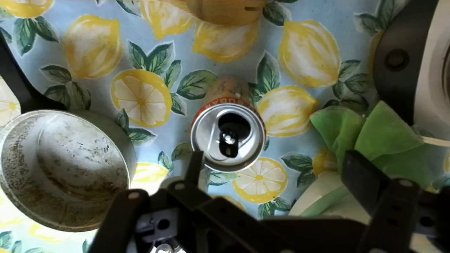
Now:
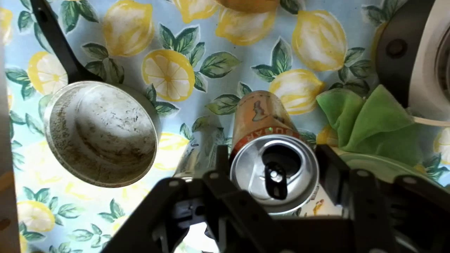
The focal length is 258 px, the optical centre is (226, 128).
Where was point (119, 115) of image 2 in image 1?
[87, 145]
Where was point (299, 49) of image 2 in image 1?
[288, 64]
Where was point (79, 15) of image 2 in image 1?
[36, 34]
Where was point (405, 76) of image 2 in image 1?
[408, 90]
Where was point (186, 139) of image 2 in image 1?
[166, 169]
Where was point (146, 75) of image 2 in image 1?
[116, 99]
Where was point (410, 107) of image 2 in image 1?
[416, 124]
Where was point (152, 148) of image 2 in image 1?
[126, 180]
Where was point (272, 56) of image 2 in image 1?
[258, 73]
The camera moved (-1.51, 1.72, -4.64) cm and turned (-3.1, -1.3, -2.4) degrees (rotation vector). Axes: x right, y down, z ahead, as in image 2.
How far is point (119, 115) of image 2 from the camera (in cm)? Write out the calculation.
Match in image 1: (87, 145)
Lens distortion: small
Corrected for the turn = (87, 145) rotated by (3.1, 1.3, 2.4) degrees = (94, 125)
Parallax in x = 94 - 119 = -25 px
Pixels from centre = 94 - 226 = -132 px
Depth = (focal length * move right - pixels from centre * move ahead) / parallax = (258 * (-1.51) - (-132) * (-4.64)) / (-25) = (-389.58 - 612.48) / (-25) = -1002.06 / (-25) = 40.1 cm
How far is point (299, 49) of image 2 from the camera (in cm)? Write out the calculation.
Match in image 1: (288, 64)
Lens distortion: small
Corrected for the turn = (288, 64) rotated by (3.1, 1.3, 2.4) degrees = (298, 51)
Parallax in y = 51 - 49 = 2 px, too small to triangulate
Depth: about 35.7 cm
